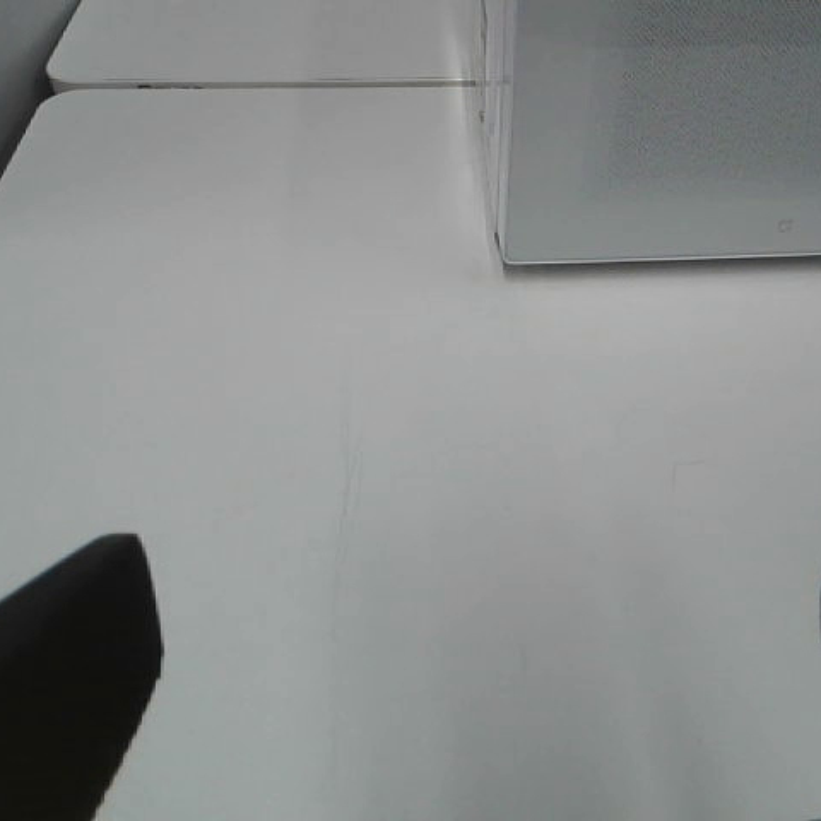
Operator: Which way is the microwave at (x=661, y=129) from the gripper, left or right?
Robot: Right.
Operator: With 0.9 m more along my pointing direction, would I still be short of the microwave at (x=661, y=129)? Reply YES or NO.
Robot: NO.
